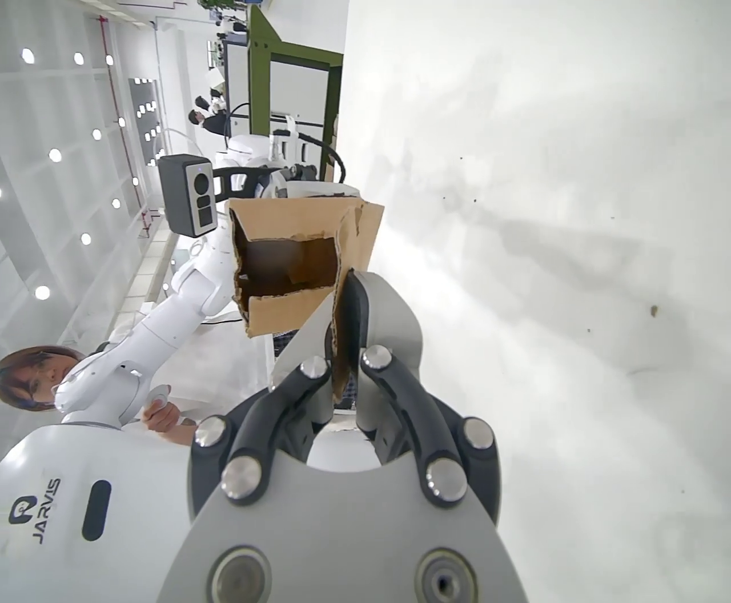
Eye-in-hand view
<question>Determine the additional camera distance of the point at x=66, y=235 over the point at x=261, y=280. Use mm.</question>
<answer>3616 mm</answer>
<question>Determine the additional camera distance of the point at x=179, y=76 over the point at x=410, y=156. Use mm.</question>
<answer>4247 mm</answer>
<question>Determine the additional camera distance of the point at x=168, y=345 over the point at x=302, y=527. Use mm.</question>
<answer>469 mm</answer>
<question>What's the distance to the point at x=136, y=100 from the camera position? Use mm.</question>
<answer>4860 mm</answer>
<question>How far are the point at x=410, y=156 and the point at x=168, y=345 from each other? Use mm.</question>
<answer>554 mm</answer>
